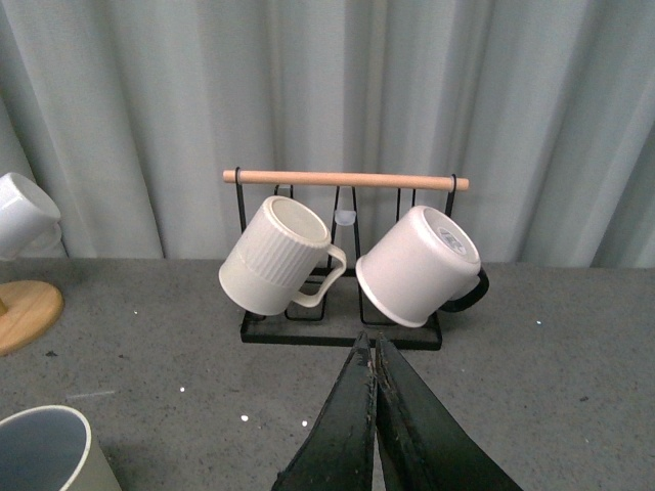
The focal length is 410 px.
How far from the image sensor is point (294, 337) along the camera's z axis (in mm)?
454

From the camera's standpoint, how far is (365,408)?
0.237 feet

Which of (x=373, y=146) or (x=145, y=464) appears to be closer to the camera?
(x=145, y=464)

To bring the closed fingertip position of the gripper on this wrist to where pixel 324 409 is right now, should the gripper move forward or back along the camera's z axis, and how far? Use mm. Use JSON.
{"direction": "back", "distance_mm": 29}

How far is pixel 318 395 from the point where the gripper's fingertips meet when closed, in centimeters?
32.4

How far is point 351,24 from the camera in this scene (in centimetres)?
43.6

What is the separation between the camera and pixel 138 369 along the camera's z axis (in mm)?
427

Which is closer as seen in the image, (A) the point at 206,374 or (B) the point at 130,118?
(A) the point at 206,374

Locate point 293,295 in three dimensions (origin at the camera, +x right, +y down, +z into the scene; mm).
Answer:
(-36, 45, 415)

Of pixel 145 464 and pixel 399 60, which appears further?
pixel 399 60

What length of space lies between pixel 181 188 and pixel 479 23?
0.419 meters

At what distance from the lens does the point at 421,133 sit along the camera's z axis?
0.512 m

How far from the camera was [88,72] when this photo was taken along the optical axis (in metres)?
0.445

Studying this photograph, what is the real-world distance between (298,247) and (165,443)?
210 mm

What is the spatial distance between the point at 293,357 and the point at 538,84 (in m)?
0.423

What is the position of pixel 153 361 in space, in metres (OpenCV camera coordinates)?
(-0.189, 0.120, 0.436)

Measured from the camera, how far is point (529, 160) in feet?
1.704

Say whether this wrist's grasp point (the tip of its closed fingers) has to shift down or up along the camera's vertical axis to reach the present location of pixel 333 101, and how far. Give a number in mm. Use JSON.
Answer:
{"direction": "up", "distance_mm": 198}

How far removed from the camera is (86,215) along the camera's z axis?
1.808 ft

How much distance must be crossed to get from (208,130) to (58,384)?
320 mm

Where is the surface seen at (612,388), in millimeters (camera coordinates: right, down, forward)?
(288, 140, 410)

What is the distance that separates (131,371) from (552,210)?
59.2cm

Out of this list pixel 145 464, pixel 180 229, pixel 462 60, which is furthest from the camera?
pixel 180 229

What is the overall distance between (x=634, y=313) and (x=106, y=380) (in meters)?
0.623

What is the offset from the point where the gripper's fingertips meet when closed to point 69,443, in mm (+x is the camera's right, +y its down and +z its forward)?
(-191, 114, 184)

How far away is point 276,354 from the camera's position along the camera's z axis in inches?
17.55

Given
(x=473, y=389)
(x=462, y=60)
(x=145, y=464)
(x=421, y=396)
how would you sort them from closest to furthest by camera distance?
(x=421, y=396) < (x=145, y=464) < (x=473, y=389) < (x=462, y=60)
